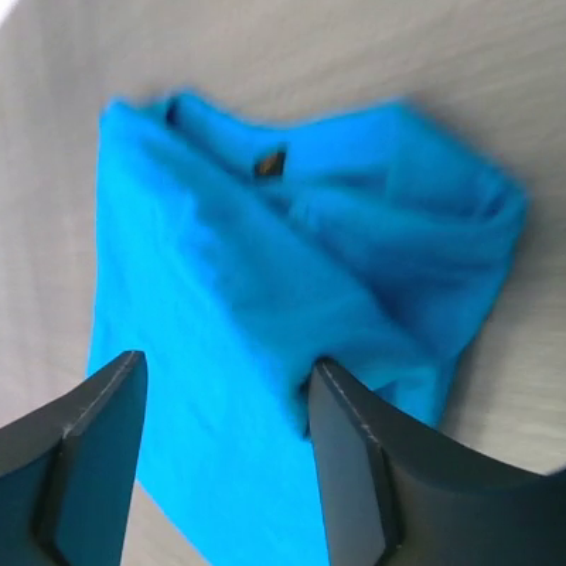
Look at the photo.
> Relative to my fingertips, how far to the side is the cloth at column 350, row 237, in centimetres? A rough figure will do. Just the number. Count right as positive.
4
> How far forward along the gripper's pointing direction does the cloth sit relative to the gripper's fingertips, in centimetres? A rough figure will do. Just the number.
5
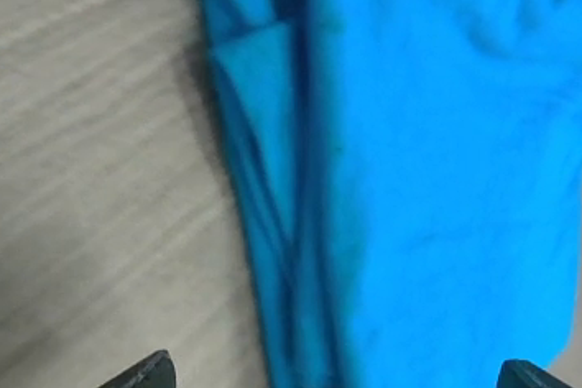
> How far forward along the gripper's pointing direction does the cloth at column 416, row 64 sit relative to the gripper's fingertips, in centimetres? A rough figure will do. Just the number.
10
